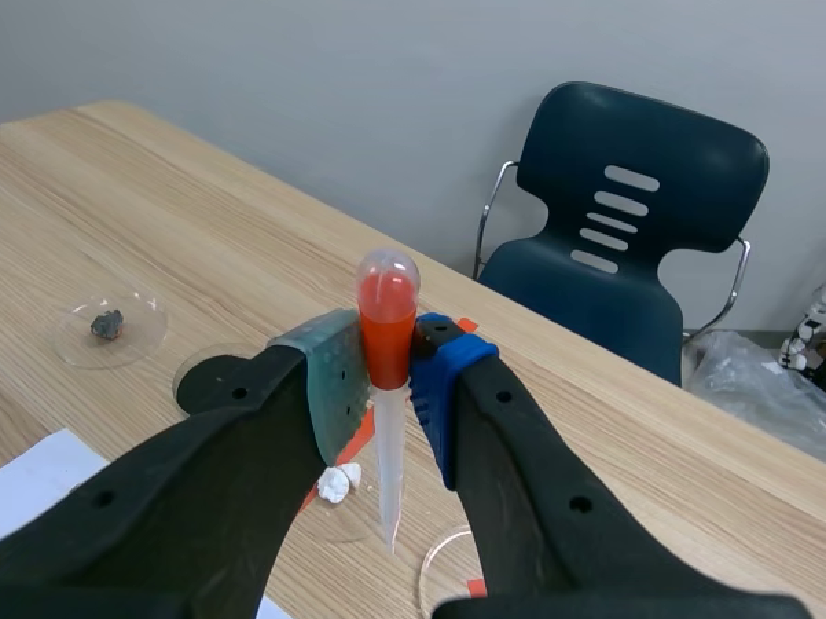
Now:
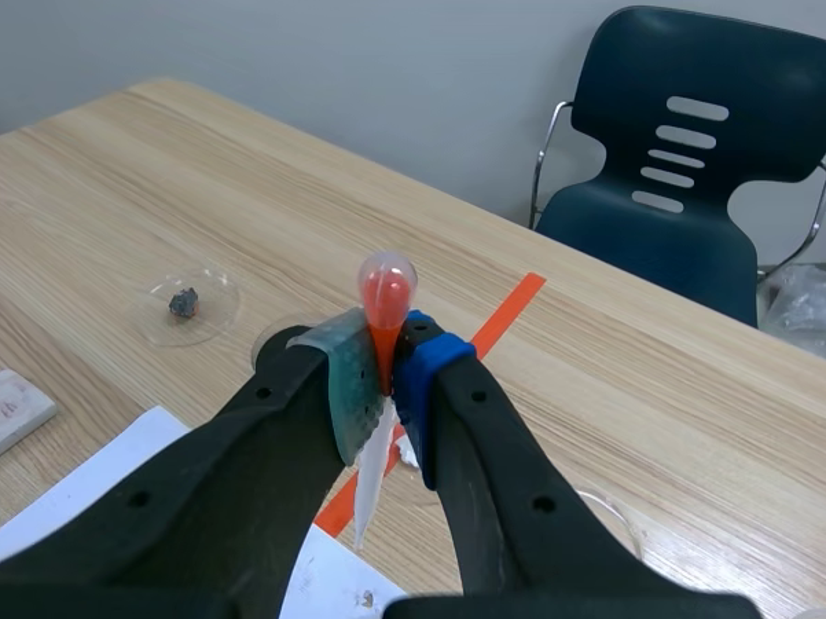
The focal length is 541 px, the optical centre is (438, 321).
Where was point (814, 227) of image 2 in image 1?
[732, 295]
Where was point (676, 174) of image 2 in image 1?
[612, 237]
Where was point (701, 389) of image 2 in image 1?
[618, 439]
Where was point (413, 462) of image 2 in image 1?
[330, 497]
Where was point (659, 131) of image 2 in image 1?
[597, 196]
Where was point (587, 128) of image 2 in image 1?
[531, 188]
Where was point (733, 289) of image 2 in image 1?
[659, 349]
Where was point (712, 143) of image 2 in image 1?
[644, 211]
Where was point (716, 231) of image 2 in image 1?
[647, 293]
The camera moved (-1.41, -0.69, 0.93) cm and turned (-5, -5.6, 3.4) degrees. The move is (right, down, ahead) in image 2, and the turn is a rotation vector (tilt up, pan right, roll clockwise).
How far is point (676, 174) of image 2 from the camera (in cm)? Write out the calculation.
Same point in image 1: (612, 237)
Lens distortion: small
With the camera's turn undone = (612, 237) rotated by (5, 5.6, -3.4) degrees = (669, 171)
Shift in x = 669 - 676 = -7 px, too small to triangulate
Depth ≈ 108.5 cm
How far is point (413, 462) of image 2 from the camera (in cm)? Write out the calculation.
Same point in image 1: (330, 497)
Lens distortion: small
With the camera's turn undone = (330, 497) rotated by (5, 5.6, -3.4) degrees = (395, 448)
Shift in x = 395 - 413 = -18 px
Pixels from centre = 395 - 438 = -43 px
Depth = (focal length · move right - pixels from centre · move ahead) / shift = (541 · (-1.41) - (-43) · 0.93) / (-18) = (-762.81 - (-39.99)) / (-18) = -722.82 / (-18) = 40.2 cm
